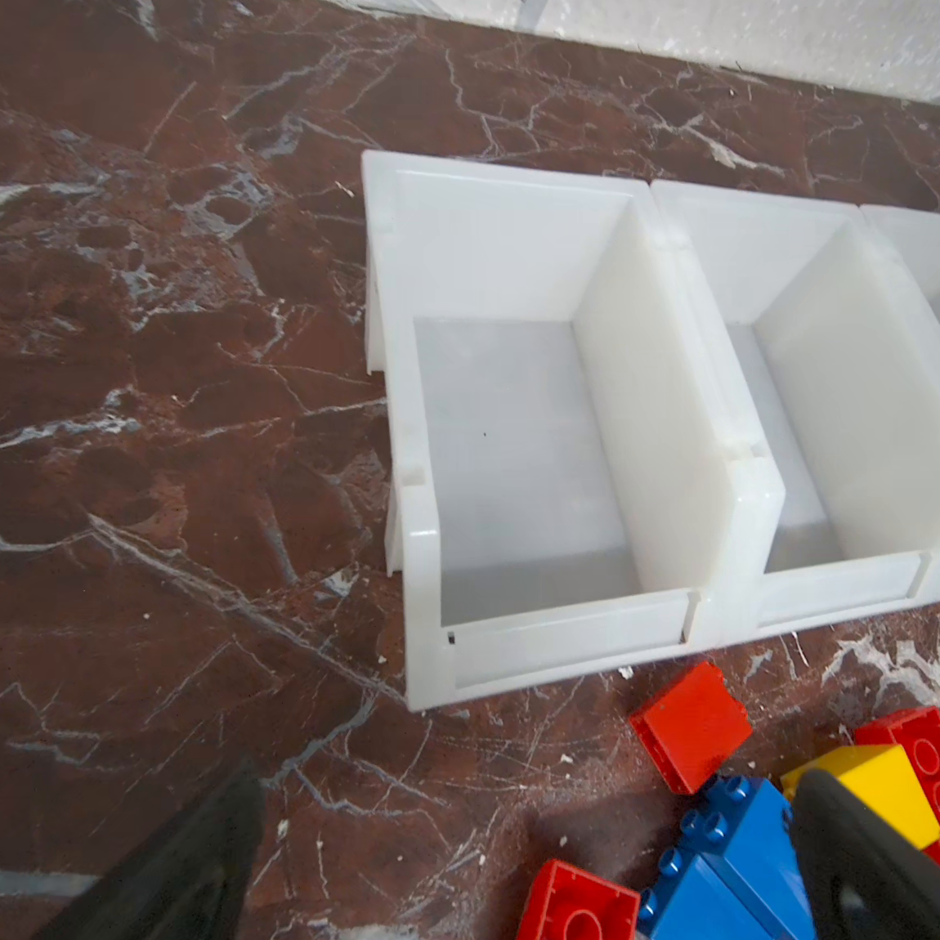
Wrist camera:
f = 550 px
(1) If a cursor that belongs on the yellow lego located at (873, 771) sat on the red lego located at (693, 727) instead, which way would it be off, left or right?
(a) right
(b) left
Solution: (b)
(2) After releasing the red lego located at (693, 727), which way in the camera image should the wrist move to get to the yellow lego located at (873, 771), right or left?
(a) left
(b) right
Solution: (b)
